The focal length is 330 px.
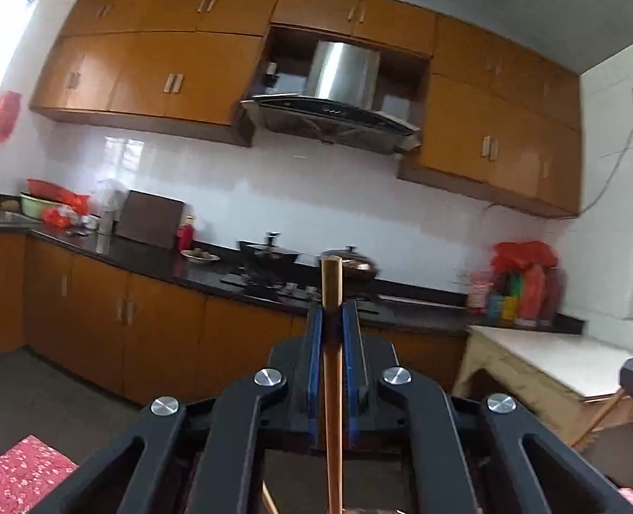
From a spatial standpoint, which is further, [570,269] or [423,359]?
[570,269]

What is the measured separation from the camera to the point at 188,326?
132.0 cm

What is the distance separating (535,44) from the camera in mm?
1444

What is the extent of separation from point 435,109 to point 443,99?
3.28 inches

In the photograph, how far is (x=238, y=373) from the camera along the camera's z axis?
1343 mm

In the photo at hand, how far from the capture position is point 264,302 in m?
1.316

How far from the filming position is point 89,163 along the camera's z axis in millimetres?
1825

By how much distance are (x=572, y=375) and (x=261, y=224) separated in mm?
1627

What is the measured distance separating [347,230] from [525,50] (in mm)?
1581

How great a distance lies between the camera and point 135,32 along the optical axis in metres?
1.409

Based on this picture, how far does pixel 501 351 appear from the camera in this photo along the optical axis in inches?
39.99

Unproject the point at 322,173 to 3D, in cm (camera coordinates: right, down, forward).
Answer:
(3.3, -46.4, 184.0)

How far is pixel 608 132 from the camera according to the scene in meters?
1.243

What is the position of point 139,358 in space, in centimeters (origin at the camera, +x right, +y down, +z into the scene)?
(-80.8, 47.6, 133.1)

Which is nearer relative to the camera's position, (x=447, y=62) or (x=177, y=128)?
(x=447, y=62)

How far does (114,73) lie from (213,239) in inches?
45.25

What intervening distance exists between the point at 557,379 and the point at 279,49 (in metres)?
2.040

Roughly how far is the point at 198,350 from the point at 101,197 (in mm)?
1199

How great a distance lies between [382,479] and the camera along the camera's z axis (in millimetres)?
1256

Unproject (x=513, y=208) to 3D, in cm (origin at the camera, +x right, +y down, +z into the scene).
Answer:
(122.6, -28.4, 181.3)

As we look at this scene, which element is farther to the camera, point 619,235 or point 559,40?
point 559,40
